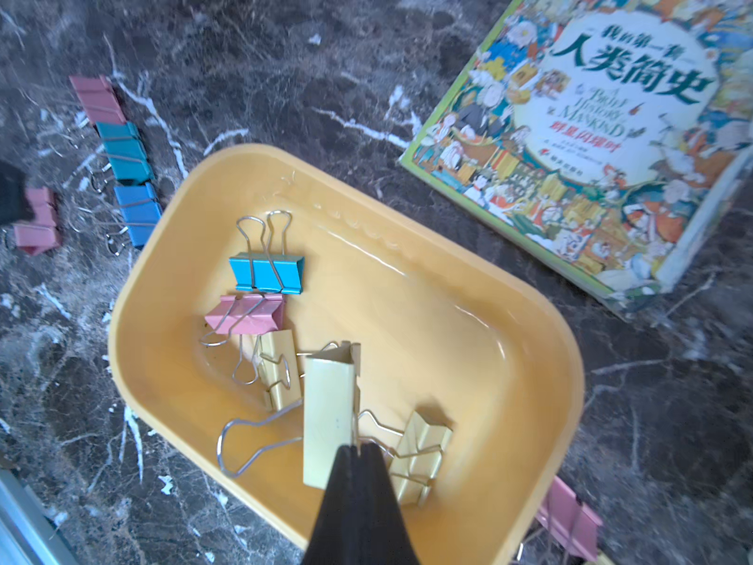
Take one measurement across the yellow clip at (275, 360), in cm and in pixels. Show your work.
Physical size: about 5.0 cm
Opposite edges: (271, 332), (283, 408)
Size in the image = sqrt((283 - 271)^2 + (408 - 332)^2) = 77 px
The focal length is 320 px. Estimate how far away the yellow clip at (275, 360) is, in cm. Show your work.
Depth = focal length * physical size / size in the image = 320 * 5.0 / 77 = 20.8 cm
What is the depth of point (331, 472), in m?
0.081
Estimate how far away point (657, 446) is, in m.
0.200
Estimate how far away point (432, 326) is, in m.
0.224
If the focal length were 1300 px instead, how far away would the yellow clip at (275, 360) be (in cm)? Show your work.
Depth = focal length * physical size / size in the image = 1300 * 5.0 / 77 = 84.4 cm
